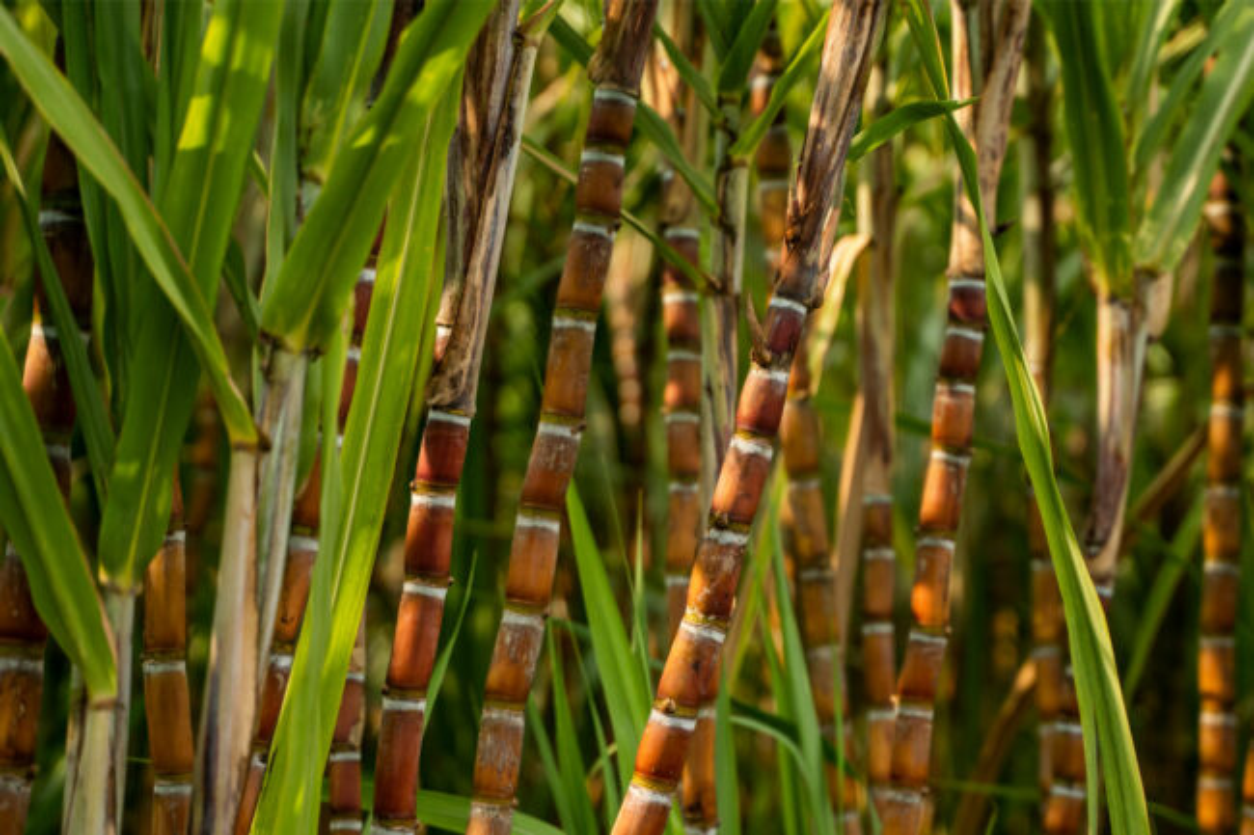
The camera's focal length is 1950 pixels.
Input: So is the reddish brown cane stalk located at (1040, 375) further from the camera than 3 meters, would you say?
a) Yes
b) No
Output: b)
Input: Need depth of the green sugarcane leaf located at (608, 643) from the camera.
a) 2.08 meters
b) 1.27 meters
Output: b)
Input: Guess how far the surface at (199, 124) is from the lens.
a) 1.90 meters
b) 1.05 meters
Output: b)
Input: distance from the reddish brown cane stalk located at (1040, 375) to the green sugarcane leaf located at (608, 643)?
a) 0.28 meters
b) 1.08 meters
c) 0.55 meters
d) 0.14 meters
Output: c)
